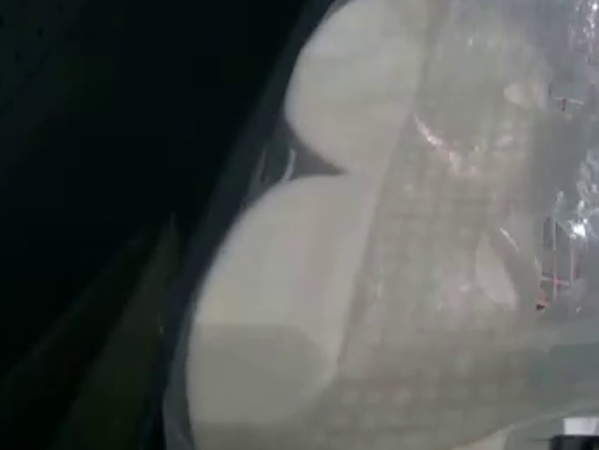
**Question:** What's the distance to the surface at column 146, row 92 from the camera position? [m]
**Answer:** 0.397 metres

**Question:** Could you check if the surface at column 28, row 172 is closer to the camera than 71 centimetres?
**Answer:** yes

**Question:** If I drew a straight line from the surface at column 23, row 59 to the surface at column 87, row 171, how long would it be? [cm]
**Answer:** 9.6 centimetres

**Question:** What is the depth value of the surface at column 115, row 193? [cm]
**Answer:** 35.8 centimetres

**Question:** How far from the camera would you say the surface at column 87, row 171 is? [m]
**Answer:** 0.366 metres

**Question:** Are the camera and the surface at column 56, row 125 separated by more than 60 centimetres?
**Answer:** no

